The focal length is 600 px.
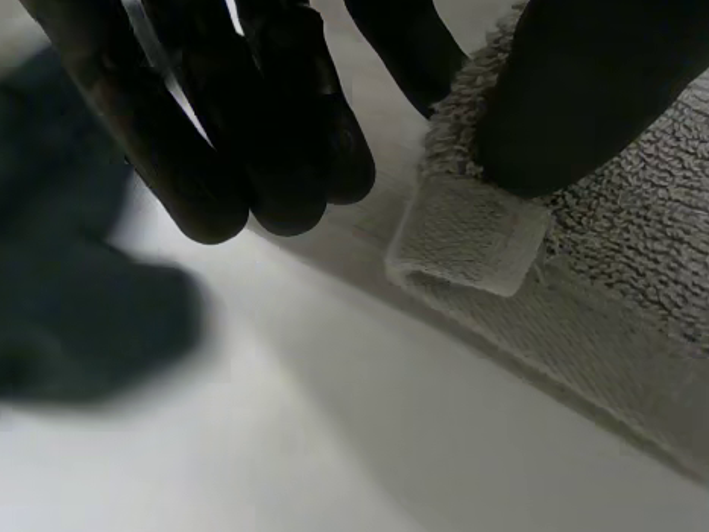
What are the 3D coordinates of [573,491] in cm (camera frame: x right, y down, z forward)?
(6.4, 6.6, 17.7)

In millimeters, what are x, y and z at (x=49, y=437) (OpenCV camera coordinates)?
(-121, 68, 237)

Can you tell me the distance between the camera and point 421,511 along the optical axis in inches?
7.26

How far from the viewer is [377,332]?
215 mm

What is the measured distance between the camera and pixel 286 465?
20.5 centimetres

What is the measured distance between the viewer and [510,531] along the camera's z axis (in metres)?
0.17

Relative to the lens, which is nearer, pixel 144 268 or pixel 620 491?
pixel 620 491

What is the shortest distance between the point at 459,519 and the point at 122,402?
135 mm

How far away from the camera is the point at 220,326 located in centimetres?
23.7

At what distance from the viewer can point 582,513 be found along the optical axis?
6.83 inches

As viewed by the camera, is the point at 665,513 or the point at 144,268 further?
the point at 144,268

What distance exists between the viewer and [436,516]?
0.18 m

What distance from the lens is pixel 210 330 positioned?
0.24m

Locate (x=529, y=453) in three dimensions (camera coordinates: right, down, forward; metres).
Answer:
(0.053, 0.057, 0.184)

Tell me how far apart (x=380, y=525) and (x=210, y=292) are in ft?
0.37

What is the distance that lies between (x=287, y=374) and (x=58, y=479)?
98 mm

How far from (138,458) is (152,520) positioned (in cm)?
2.4

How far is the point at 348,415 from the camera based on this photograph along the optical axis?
206 millimetres

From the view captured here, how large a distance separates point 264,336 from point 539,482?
4.28 inches

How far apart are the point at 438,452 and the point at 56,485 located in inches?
5.72
